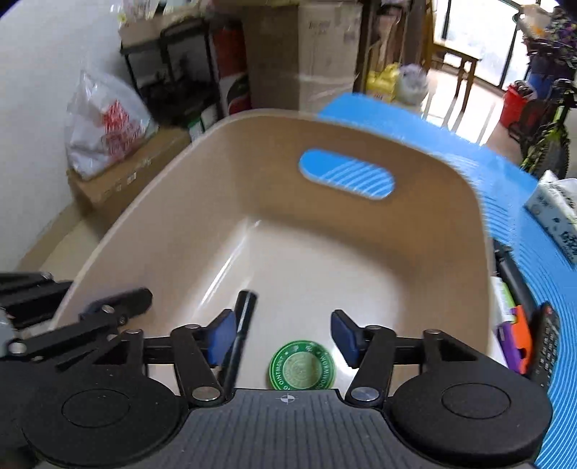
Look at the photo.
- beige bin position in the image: (173,223)
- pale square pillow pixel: no pale square pillow visible
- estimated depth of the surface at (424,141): 38 centimetres
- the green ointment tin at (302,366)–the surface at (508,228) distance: 34 centimetres
